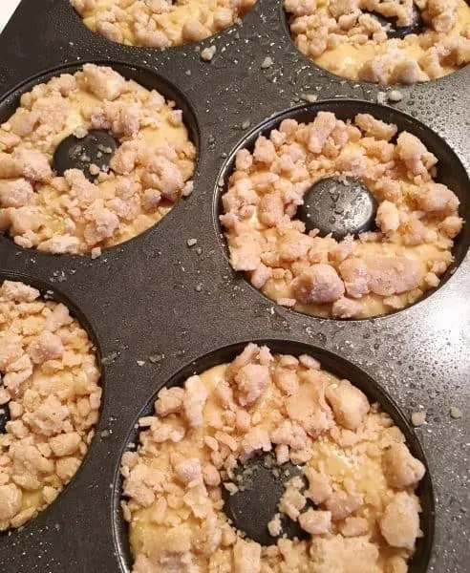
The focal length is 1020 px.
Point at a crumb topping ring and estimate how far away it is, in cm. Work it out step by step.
Position in the image: (342, 259)
Endpoints: (222, 203), (462, 222)
Apparent span = sqrt((462 - 222)^2 + (222 - 203)^2) = 241 px
Physical span ≈ 7.3 cm
Distance = focal length * physical span / apparent span = 1020 * 7.3 / 241 = 30.9 cm
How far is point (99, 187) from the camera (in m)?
0.32
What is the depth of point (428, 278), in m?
0.29
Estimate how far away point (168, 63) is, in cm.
33.8
